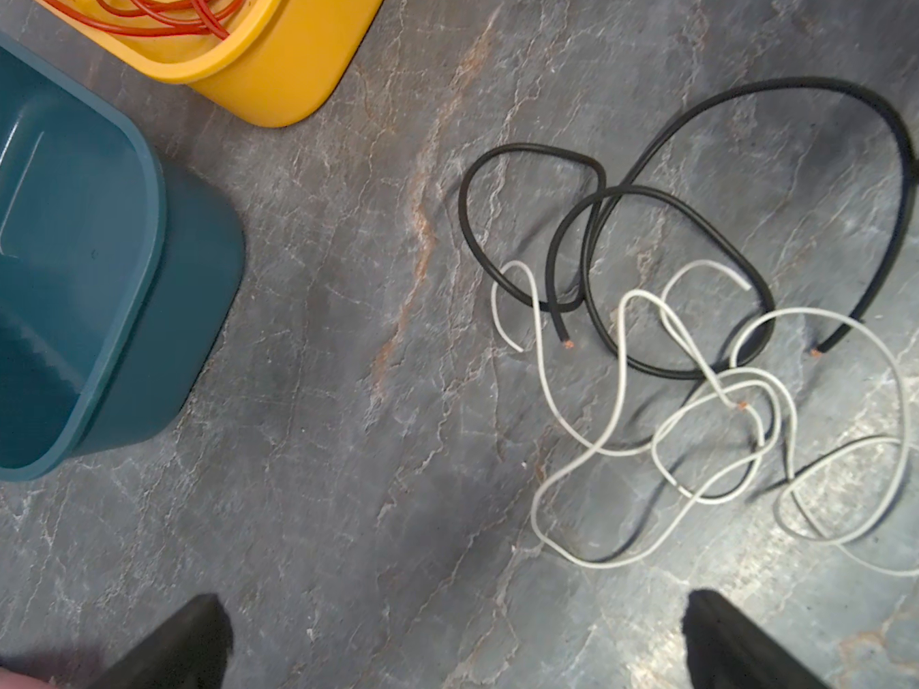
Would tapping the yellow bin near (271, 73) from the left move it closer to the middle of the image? yes
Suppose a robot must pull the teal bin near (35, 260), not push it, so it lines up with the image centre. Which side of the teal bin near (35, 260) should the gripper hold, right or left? right
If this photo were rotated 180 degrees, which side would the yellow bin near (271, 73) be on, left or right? right
